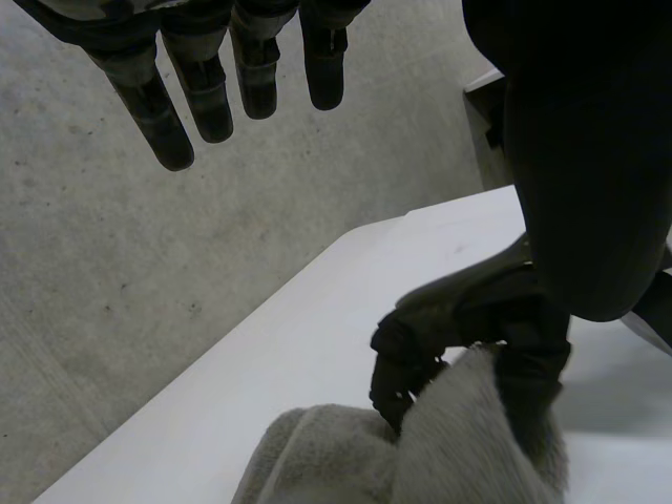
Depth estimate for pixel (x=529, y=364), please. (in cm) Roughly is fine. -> 20 centimeters
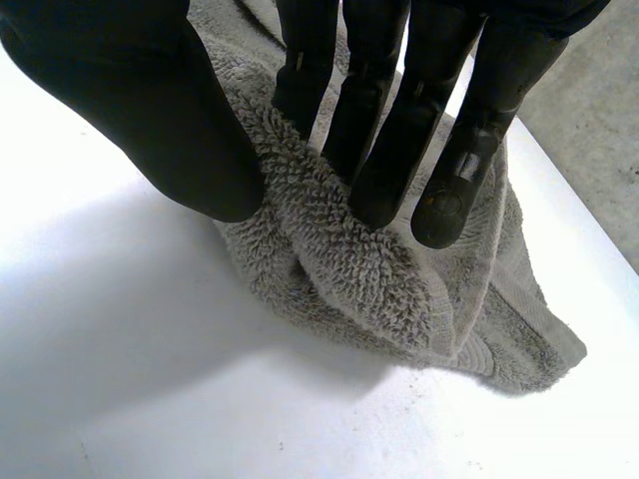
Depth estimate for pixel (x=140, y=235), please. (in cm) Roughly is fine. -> 16 centimeters
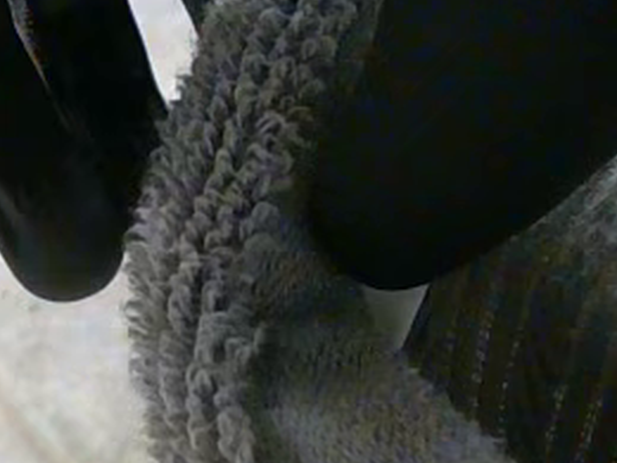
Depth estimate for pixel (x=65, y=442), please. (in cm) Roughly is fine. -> 68 centimeters
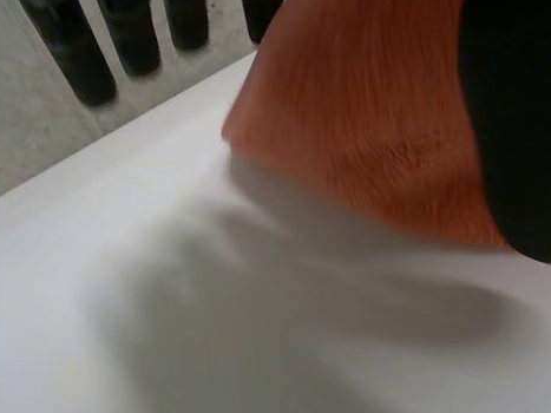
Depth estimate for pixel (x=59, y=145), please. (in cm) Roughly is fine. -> 52 centimeters
